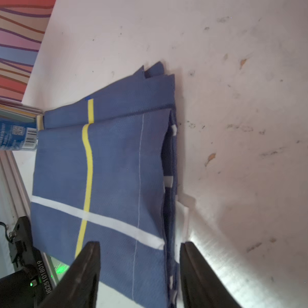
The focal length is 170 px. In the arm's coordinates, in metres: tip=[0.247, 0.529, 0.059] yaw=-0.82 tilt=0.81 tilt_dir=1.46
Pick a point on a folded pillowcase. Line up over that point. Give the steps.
Folded pillowcase: pixel (113, 173)
Spot straight below the gripper: (178, 231)
Error right in the picture ~ -0.062 m
Error up in the picture ~ 0.041 m
Picture right, in the arm's axes = (cos(yaw), sin(yaw)) = (cos(-0.82), sin(-0.82)) = (0.682, -0.731)
Picture up, in the arm's axes = (-sin(yaw), cos(yaw)) = (0.731, 0.682)
Move = error right * picture right + error up * picture up = -0.062 * (0.682, -0.731) + 0.041 * (0.731, 0.682) = (-0.012, 0.073) m
New position = tip + move = (0.247, 0.529) + (-0.012, 0.073) = (0.235, 0.602) m
Length of the move = sqrt((-0.012)**2 + 0.073**2) = 0.074 m
Lined up before the move (within 0.02 m)? 0.074 >= 0.02, so no
